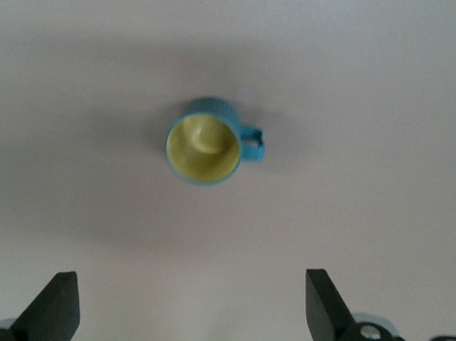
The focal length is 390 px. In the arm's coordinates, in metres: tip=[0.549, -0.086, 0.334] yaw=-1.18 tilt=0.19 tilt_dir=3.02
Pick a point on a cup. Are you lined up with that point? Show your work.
Cup: at (208, 145)
Where the gripper would land: (229, 116)
Error right in the image ≈ -0.030 m
Error up in the image ≈ -0.047 m
Image right, in the arm's axes = (cos(yaw), sin(yaw)) = (cos(-1.18), sin(-1.18)) = (0.381, -0.925)
Image up, in the arm's axes = (-sin(yaw), cos(yaw)) = (0.925, 0.381)
Move = error right · image right + error up · image up = -0.030 · (0.381, -0.925) + (-0.047) · (0.925, 0.381) = (-0.055, 0.010) m
New position = tip + move = (0.549, -0.086) + (-0.055, 0.010) = (0.494, -0.076) m
Length of the move = √((-0.055)² + 0.010²) = 0.056 m
Lined up (within 0.02 m)? 0.056 ≥ 0.02, so no
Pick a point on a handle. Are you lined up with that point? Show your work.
Handle: at (251, 135)
Where the gripper would land: (229, 116)
Error right in the image ≈ 0.026 m
Error up in the image ≈ -0.029 m
Image right, in the arm's axes = (cos(yaw), sin(yaw)) = (cos(-1.18), sin(-1.18)) = (0.381, -0.925)
Image up, in the arm's axes = (-sin(yaw), cos(yaw)) = (0.925, 0.381)
Move = error right · image right + error up · image up = 0.026 · (0.381, -0.925) + (-0.029) · (0.925, 0.381) = (-0.017, -0.035) m
New position = tip + move = (0.549, -0.086) + (-0.017, -0.035) = (0.532, -0.121) m
Length of the move = √((-0.017)² + (-0.035)²) = 0.039 m
Lined up (within 0.02 m)? 0.039 ≥ 0.02, so no
